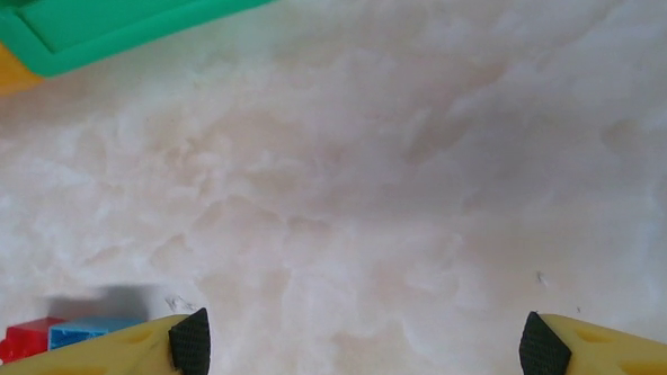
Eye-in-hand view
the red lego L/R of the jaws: left
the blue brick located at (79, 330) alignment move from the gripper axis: 11.7 cm left, then 6.7 cm down
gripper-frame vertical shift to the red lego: 8.0 cm down
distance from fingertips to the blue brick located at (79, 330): 15.0 cm
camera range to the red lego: 19.4 cm
